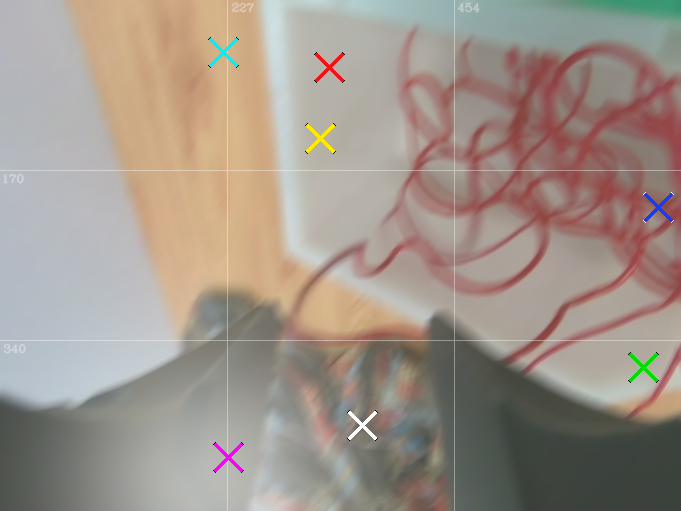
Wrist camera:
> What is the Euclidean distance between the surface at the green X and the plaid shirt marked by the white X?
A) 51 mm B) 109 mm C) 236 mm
C) 236 mm
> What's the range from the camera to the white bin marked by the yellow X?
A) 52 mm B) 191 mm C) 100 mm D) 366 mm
B) 191 mm
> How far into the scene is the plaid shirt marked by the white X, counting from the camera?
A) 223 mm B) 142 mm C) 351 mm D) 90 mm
C) 351 mm
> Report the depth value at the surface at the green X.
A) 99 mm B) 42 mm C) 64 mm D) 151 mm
D) 151 mm
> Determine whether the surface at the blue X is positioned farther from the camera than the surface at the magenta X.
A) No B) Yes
B) Yes
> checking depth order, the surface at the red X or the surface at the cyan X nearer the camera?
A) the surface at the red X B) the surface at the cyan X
A) the surface at the red X
